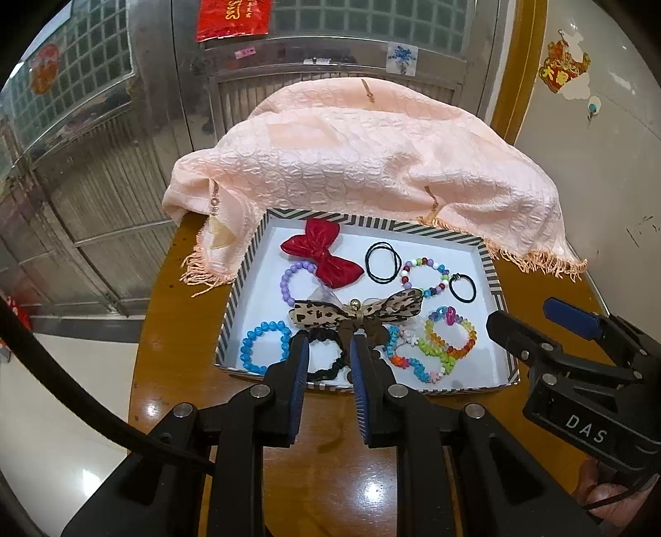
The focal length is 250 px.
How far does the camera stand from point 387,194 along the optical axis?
0.359 meters

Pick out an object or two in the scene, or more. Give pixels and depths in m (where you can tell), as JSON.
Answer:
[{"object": "striped-rim white tray", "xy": [244, 289], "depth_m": 0.287}, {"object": "black scrunchie", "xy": [326, 355], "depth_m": 0.262}, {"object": "blue bead bracelet", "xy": [265, 347]}, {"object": "leopard bow", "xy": [360, 312], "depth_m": 0.275}, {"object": "metal gate", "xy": [103, 145]}, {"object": "peach fringed cloth", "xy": [364, 165], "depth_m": 0.324}]

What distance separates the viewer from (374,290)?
314 millimetres

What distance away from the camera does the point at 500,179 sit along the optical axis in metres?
0.319

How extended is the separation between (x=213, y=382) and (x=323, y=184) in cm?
28.9

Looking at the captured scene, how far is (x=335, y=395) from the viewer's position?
0.239m

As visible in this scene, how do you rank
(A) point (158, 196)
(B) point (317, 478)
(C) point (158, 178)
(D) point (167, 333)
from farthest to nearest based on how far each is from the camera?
1. (A) point (158, 196)
2. (C) point (158, 178)
3. (D) point (167, 333)
4. (B) point (317, 478)

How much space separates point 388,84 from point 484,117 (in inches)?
13.64

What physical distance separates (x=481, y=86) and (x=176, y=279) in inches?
32.65

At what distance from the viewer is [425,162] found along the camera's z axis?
38.0cm

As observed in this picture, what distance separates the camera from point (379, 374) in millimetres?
91

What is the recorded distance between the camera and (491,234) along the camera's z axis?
39.0 cm

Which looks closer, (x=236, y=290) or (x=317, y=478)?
(x=317, y=478)

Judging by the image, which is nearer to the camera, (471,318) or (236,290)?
(236,290)

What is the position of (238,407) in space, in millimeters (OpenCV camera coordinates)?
(-29, 40, 67)

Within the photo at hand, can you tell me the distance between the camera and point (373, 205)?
0.383 meters

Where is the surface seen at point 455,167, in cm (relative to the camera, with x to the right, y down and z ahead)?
(19.7, -17.5, 34.2)

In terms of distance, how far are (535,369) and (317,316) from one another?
0.207m
